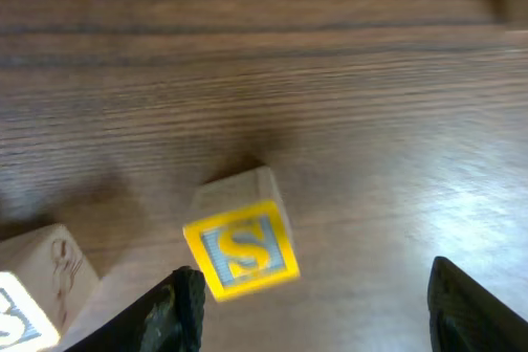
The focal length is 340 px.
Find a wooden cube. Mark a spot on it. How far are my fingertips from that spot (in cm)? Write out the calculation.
Where the fingertips would meet: at (301, 284), depth ≈ 9.5 cm
Wooden cube: at (237, 231), depth ≈ 10.8 cm
Forward = object depth − fingertip depth = 10.8 − 9.5 = 1.3 cm
Right of the fingertips ≈ -2.0 cm
Down from the fingertips ≈ -1.2 cm
Distance = √(forward² + right² + down²) = √(1.3² + (-2.0)² + (-1.2)²) = 2.7 cm
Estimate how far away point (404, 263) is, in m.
0.16
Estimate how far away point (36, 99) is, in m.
0.12
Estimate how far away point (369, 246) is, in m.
0.15
